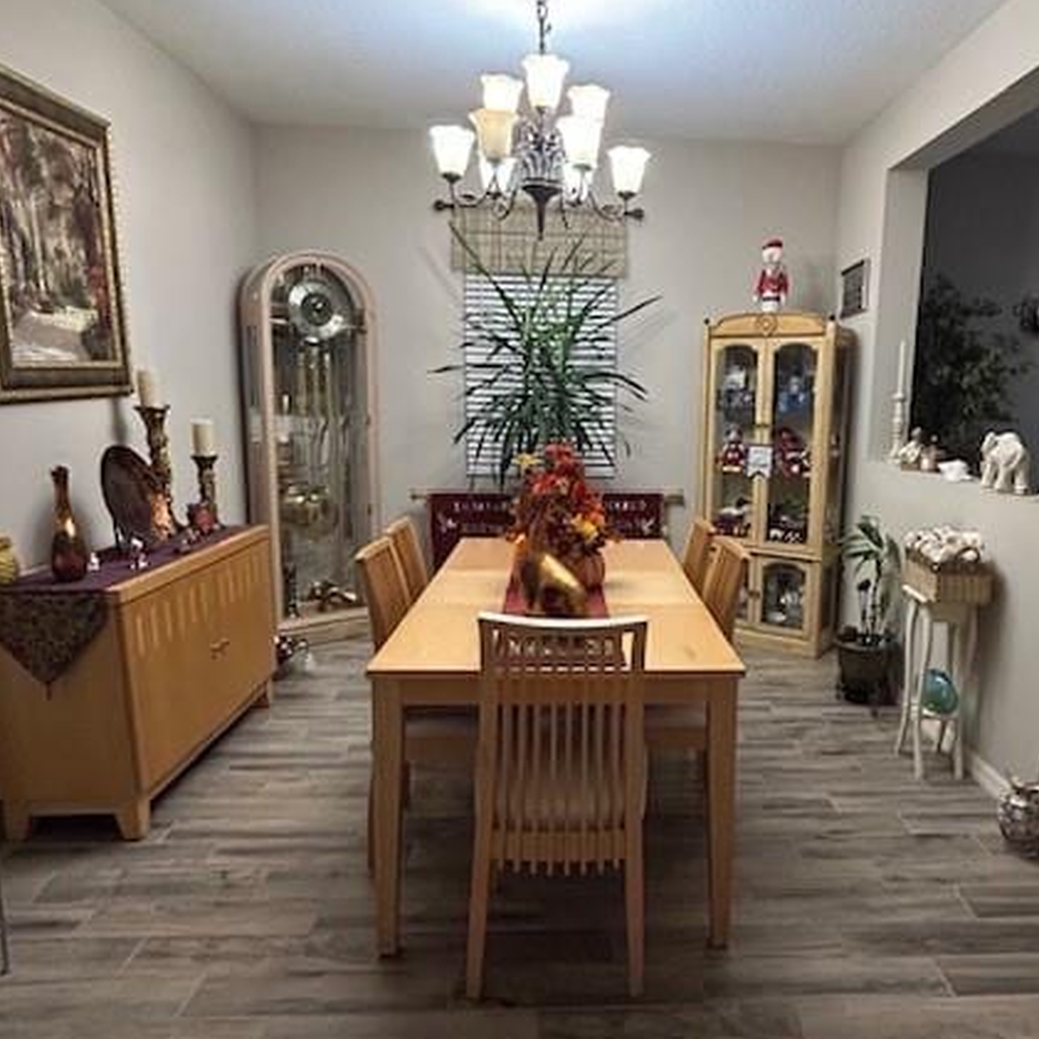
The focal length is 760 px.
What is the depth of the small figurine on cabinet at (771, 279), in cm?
387.7
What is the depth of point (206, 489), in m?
3.02
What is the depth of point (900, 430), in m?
3.50
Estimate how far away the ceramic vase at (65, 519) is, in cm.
220.3
